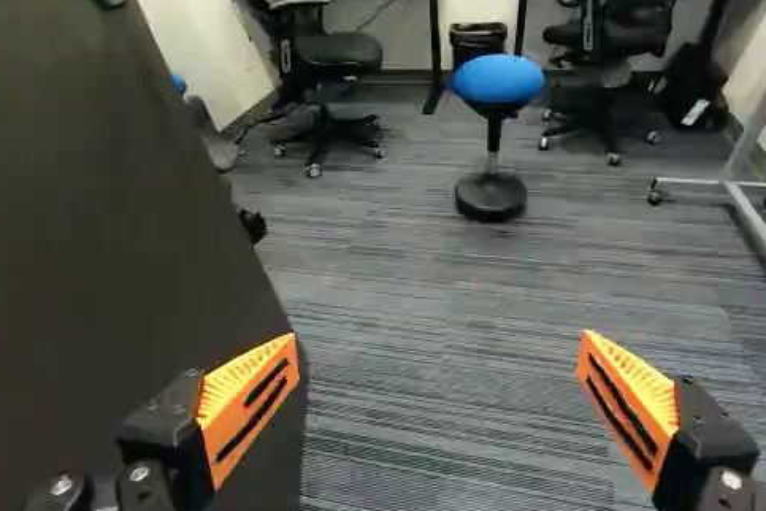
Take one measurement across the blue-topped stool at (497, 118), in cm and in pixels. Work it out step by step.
Real span ≈ 61.8 cm
Opposite edges: (497, 54), (497, 221)
Apparent span = 221 - 54 = 167 px
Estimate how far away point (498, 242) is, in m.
1.54
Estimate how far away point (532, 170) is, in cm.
192.1
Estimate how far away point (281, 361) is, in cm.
17.9
